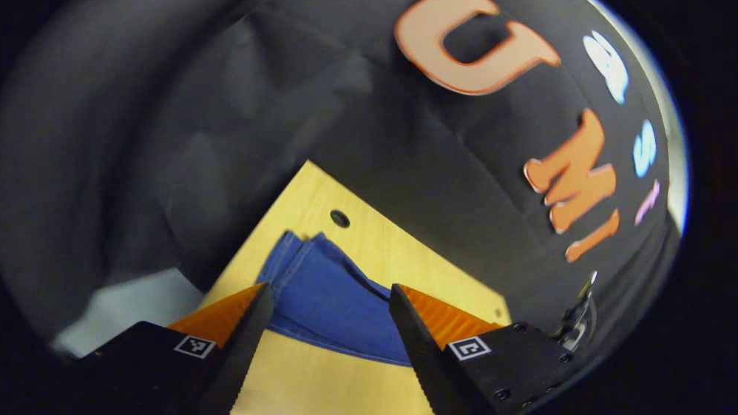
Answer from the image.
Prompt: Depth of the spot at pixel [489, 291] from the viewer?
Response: 89.7 centimeters.

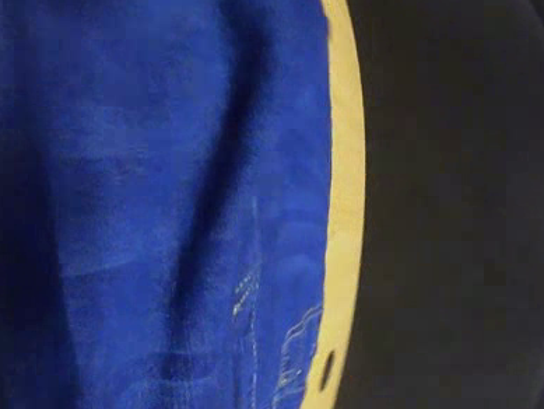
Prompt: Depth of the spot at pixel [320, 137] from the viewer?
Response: 32.2 centimeters.

